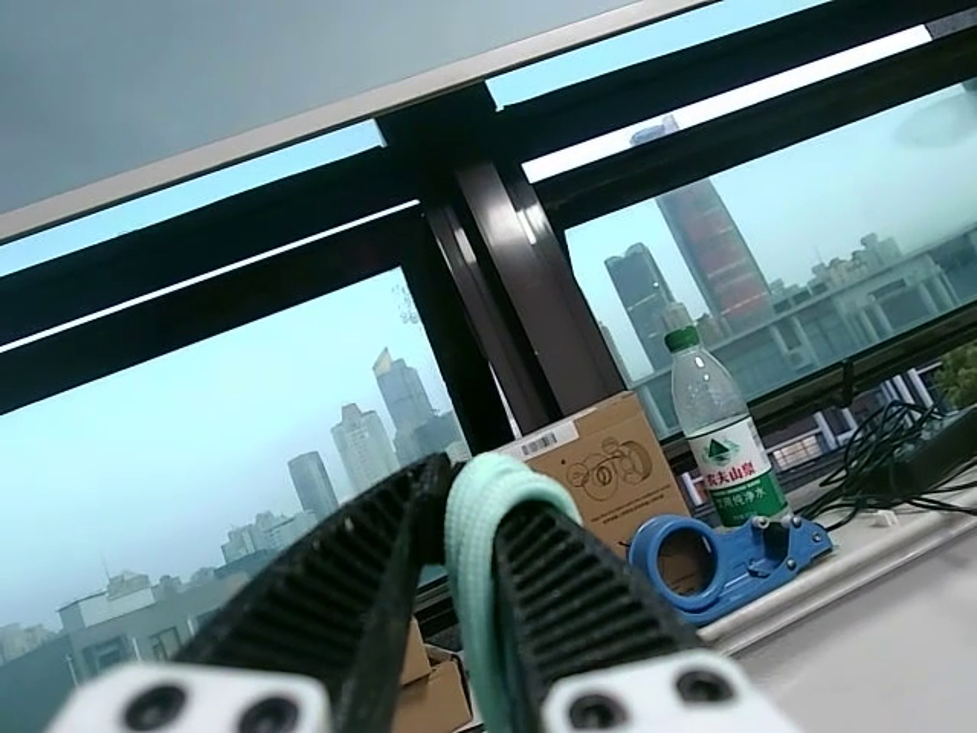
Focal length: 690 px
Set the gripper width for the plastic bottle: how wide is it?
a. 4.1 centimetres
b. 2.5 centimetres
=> a
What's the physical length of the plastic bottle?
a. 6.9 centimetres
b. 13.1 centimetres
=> b
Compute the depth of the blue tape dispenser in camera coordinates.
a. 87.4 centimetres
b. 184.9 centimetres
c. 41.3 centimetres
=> c
